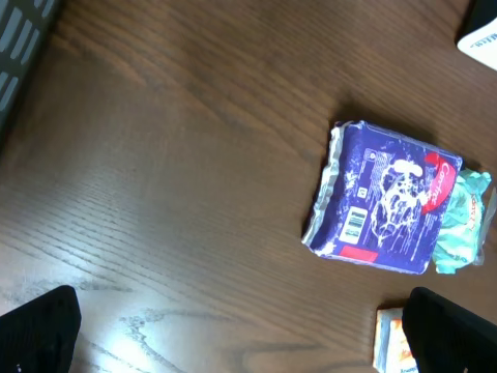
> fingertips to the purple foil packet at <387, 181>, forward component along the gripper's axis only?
20.3 cm
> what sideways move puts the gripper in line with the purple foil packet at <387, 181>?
right: 13.3 cm
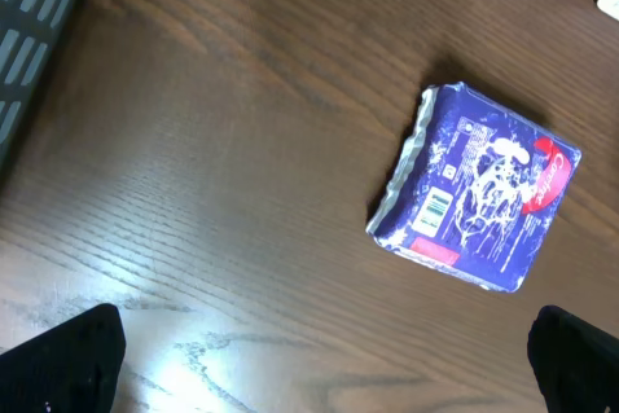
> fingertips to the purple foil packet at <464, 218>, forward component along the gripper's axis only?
18.9 cm
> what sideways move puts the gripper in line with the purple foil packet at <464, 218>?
right: 10.1 cm
